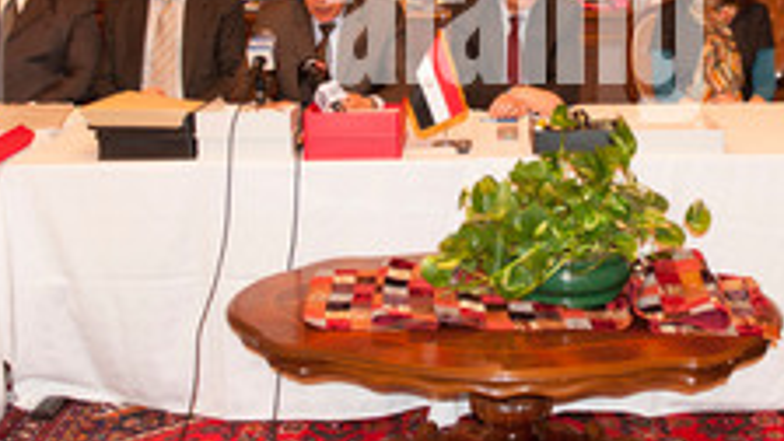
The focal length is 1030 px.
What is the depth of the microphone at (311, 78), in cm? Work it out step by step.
Opposite edges: (309, 57), (309, 105)
Physical size across the view ≈ 14.0 cm
Apparent size = 105 − 57 = 48 px
Depth = focal length × physical size ÷ apparent size = 1030 × 14.0 ÷ 48 = 300.4 cm
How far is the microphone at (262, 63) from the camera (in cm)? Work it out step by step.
Opposite edges: (260, 32), (262, 103)
Physical size across the view ≈ 19.2 cm
Apparent size = √((262 − 260)² + (103 − 32)²) = 71 px
Depth = focal length × physical size ÷ apparent size = 1030 × 19.2 ÷ 71 = 278.5 cm
